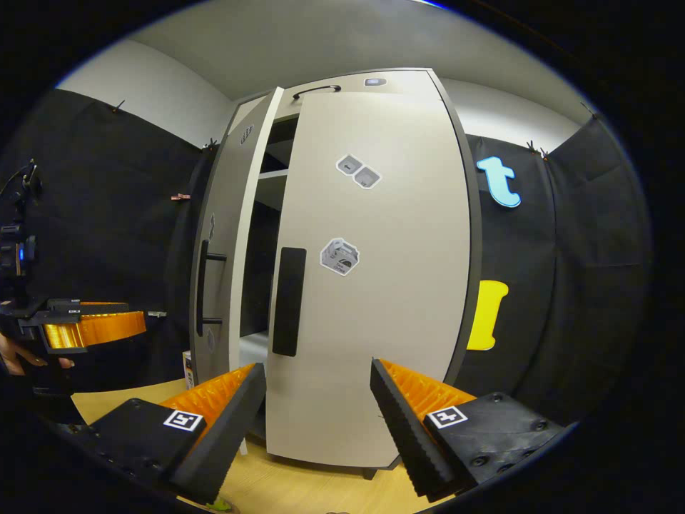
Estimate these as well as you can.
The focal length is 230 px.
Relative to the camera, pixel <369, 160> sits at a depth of 23.7 cm.
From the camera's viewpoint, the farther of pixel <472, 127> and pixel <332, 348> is pixel <472, 127>.
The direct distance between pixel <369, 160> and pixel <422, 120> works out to 11.8 cm.
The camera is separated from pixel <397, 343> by 22.1 cm.
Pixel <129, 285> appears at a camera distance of 69.0 cm.
